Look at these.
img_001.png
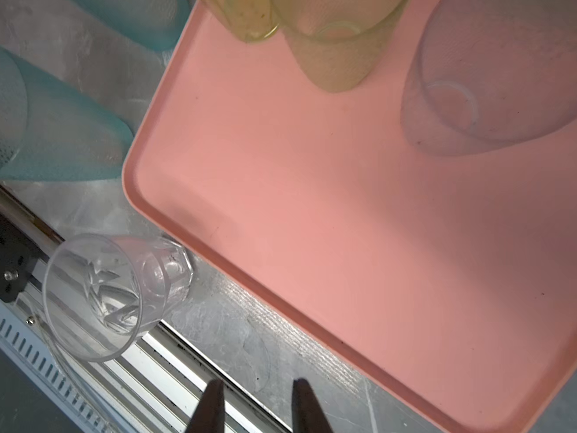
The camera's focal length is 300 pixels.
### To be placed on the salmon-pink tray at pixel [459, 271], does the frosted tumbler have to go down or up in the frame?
Down

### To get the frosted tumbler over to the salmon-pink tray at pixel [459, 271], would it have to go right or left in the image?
Right

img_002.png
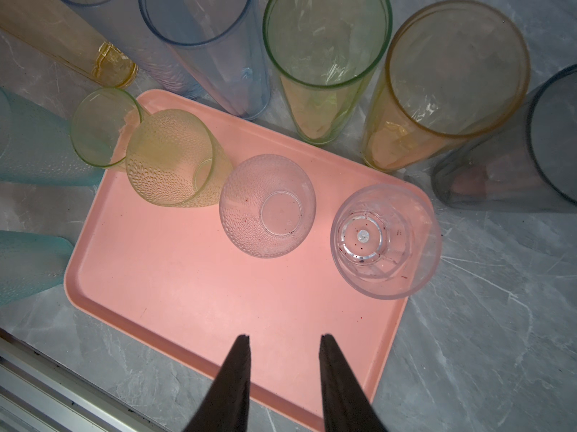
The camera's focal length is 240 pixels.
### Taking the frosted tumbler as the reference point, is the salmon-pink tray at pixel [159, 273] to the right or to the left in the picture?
Right

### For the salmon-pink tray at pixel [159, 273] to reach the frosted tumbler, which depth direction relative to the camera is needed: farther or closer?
Closer

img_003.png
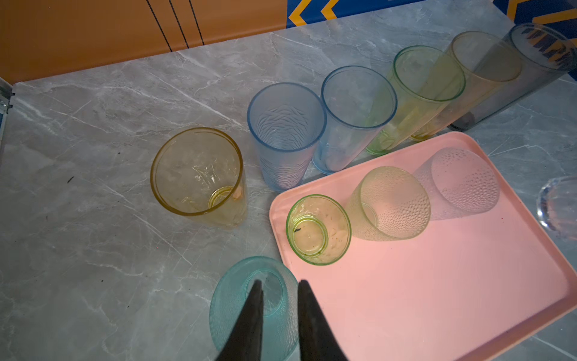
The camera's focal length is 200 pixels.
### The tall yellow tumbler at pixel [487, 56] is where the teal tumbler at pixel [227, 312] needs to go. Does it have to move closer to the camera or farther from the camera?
Farther

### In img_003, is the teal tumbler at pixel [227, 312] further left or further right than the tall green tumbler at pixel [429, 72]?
Left

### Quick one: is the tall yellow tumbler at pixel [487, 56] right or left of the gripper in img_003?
Right

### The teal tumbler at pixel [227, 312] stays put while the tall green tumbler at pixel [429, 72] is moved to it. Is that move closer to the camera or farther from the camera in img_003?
Closer

